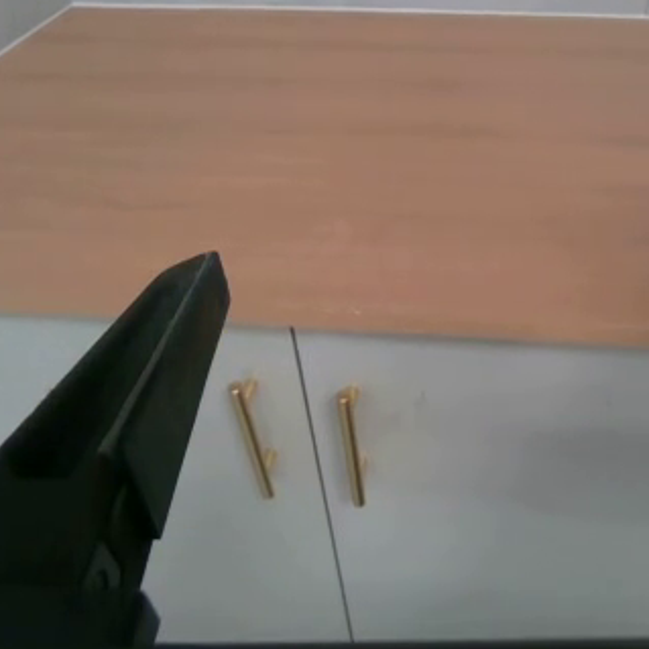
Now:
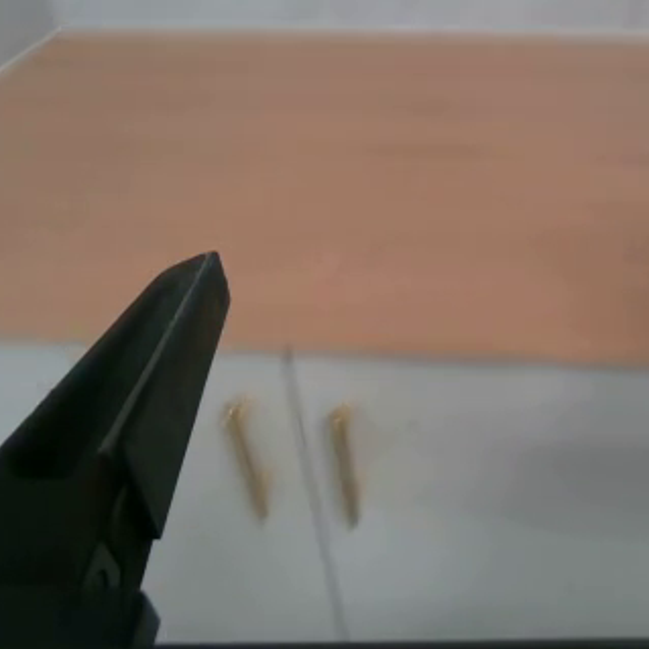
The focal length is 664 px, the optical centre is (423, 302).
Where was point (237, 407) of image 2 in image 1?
[242, 387]
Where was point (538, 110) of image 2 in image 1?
[550, 92]
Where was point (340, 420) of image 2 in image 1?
[346, 400]
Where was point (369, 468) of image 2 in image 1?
[375, 450]
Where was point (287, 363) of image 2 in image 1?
[293, 341]
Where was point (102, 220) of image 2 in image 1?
[111, 197]
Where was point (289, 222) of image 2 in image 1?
[298, 201]
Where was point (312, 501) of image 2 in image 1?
[317, 482]
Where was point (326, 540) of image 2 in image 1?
[331, 521]
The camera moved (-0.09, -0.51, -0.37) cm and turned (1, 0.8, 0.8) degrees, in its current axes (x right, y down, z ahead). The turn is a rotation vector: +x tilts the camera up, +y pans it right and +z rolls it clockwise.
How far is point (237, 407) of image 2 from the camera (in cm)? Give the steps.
Same point in image 1: (242, 387)
Lens distortion: small
Corrected for the turn = (242, 387) rotated by (-1, -0.8, -0.8) degrees = (233, 402)
Disparity in y = 402 - 407 = -5 px, too small to triangulate
Depth by eye: about 48.9 cm
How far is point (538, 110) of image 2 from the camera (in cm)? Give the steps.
Same point in image 1: (550, 92)
Lens distortion: small
Corrected for the turn = (550, 92) rotated by (-1, -0.8, -0.8) degrees = (537, 104)
Disparity in y = 104 - 110 = -6 px, too small to triangulate
Depth by eye: about 68.2 cm
